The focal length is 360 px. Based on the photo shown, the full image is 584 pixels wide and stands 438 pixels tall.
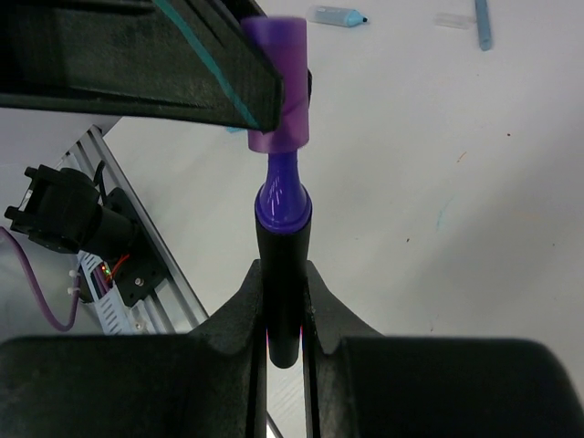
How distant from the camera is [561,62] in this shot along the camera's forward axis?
33.5cm

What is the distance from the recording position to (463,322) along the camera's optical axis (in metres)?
0.289

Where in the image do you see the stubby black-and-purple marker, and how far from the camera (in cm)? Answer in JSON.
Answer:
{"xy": [284, 246], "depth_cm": 10.2}

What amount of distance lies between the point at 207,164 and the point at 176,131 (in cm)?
10.6

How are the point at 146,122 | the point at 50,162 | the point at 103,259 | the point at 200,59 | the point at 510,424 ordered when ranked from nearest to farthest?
the point at 510,424 < the point at 200,59 < the point at 103,259 < the point at 146,122 < the point at 50,162

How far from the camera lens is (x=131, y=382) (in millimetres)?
32

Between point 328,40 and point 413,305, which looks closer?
point 413,305

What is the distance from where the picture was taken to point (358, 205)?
370 mm

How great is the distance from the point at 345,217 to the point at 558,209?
0.183 metres

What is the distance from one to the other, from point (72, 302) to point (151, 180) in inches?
7.92

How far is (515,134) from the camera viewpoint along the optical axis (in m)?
0.329

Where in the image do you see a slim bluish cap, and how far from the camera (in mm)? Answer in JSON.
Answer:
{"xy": [483, 23], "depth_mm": 382}

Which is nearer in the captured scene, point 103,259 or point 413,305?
point 413,305

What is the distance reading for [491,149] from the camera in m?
0.333

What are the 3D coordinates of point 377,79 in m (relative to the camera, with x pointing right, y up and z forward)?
(0.104, 0.167, 0.424)

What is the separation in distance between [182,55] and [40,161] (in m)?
0.742

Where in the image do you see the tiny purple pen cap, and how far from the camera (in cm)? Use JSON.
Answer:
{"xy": [294, 91], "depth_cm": 8.4}

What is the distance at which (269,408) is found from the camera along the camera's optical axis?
33.0 centimetres

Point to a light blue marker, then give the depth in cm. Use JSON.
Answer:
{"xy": [338, 15], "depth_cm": 48.4}

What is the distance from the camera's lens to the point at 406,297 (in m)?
0.316

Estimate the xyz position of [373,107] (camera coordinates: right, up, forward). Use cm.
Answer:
(9.6, 13.0, 41.0)
